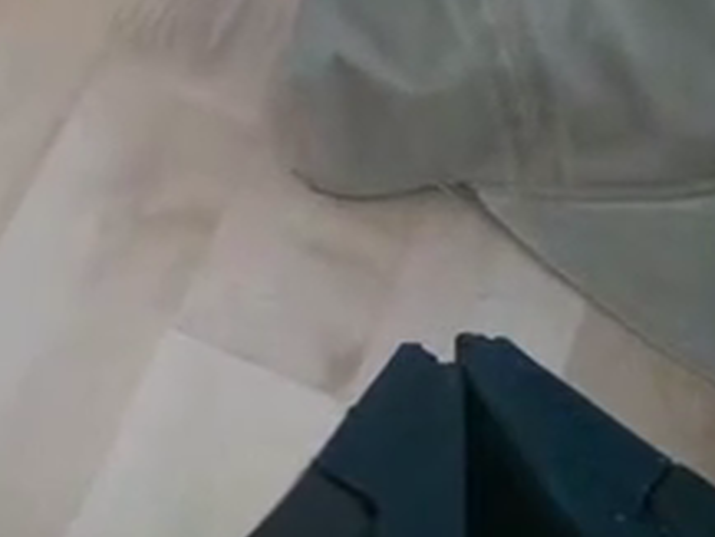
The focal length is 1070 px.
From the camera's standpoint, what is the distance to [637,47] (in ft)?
0.767

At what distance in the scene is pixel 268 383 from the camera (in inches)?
10.25

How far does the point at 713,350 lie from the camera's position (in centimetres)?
26.5

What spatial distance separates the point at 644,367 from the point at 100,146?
0.489 ft

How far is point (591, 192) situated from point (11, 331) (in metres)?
0.143

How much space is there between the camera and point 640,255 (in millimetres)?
262

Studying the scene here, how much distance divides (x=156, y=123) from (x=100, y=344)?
0.059 metres

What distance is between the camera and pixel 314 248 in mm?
272

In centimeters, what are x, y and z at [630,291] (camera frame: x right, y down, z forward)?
(6.8, 0.5, 26.8)

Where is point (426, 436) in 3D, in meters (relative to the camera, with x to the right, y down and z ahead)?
(0.005, 0.013, 0.083)

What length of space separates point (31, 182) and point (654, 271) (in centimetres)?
15.6

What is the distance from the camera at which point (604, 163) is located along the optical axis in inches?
9.87

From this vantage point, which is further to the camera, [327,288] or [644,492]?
[327,288]

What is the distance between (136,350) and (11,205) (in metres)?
0.049

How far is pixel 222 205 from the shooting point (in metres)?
0.272

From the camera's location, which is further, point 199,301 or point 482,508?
point 199,301

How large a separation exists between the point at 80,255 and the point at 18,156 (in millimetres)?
31

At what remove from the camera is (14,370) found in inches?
10.01

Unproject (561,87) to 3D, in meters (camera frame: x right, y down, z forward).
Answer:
(0.046, -0.041, 0.237)

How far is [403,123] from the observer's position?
0.806 feet

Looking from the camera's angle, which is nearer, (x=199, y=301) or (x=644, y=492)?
(x=644, y=492)
